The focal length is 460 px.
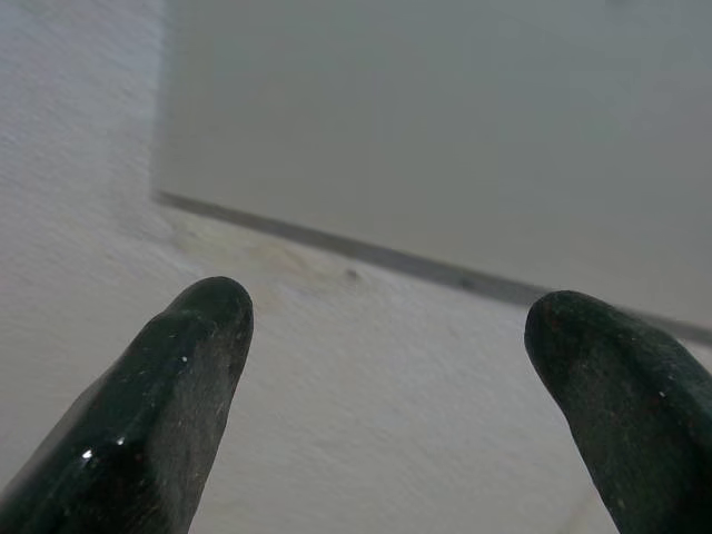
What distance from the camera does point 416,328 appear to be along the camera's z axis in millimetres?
227

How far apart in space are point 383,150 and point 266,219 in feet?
0.20

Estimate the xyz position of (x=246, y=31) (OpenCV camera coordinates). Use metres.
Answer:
(-0.044, -0.089, 0.170)

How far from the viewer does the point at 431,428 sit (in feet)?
0.84

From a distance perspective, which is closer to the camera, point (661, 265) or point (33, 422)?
point (661, 265)

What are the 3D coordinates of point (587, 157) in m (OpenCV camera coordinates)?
(0.092, -0.045, 0.183)

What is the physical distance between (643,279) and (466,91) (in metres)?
0.12

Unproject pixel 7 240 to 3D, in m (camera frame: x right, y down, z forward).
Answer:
(-0.171, -0.013, 0.217)

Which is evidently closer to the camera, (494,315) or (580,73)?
(580,73)

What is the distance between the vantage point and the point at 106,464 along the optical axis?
0.05 metres

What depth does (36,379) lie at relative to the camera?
255 mm

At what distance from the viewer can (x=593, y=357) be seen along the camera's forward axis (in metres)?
0.08

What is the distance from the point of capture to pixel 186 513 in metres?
0.07

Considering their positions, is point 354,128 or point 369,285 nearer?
point 354,128

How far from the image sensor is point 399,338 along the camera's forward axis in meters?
0.23

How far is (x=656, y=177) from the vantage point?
0.19 metres

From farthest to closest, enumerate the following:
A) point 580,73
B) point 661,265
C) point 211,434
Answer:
point 661,265, point 580,73, point 211,434

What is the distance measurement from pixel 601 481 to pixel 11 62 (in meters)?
0.24

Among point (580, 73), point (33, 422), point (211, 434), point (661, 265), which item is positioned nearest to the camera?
point (211, 434)

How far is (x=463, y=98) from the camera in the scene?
0.576ft

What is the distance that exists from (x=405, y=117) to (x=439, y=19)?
0.119 feet

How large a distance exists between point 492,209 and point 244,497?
0.24 meters

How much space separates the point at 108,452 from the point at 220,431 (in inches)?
1.29
